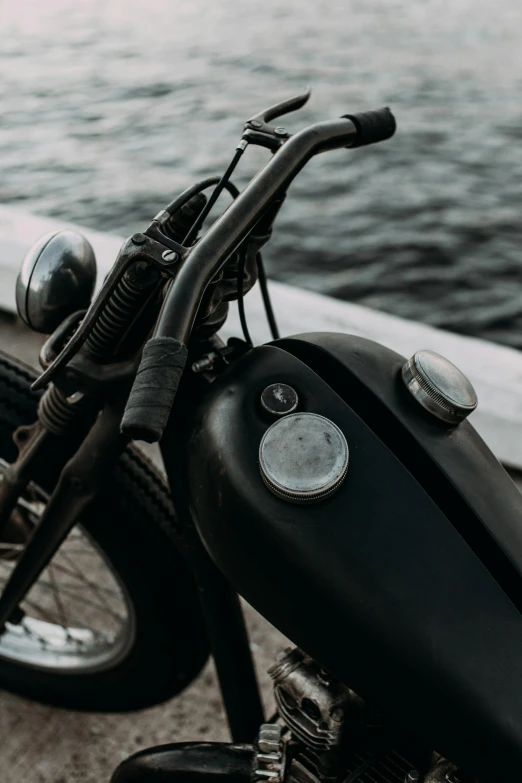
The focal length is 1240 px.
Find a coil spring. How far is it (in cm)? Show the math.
Pixel: (115, 318)
Edge pixels: (94, 356), (134, 281)
Span in the image = √((134 − 94)² + (356 − 281)²) = 85 px
Real span ≈ 9.8 cm
Depth = focal length × real span ÷ span in the image = 1240 × 9.8 ÷ 85 = 143.0 cm
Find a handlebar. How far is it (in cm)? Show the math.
Pixel: (218, 252)
Edge pixels: (122, 429), (383, 108)
Span in the image = √((383 − 122)² + (429 − 108)²) = 414 px
Real span ≈ 43.2 cm
Depth = focal length × real span ÷ span in the image = 1240 × 43.2 ÷ 414 = 129.4 cm
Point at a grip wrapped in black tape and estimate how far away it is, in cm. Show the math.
Pixel: (154, 389)
Edge pixels: (138, 439), (171, 337)
Span in the image = √((171 − 138)² + (439 − 337)²) = 107 px
Real span ≈ 10.7 cm
Depth = focal length × real span ÷ span in the image = 1240 × 10.7 ÷ 107 = 124.0 cm
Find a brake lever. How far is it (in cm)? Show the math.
Pixel: (266, 116)
Edge pixels: (249, 143), (310, 88)
Span in the image = √((310 − 249)² + (143 − 88)²) = 82 px
Real span ≈ 9.9 cm
Depth = focal length × real span ÷ span in the image = 1240 × 9.9 ÷ 82 = 149.7 cm
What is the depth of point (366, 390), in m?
1.393
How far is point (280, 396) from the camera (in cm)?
134.9
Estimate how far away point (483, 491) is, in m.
1.357
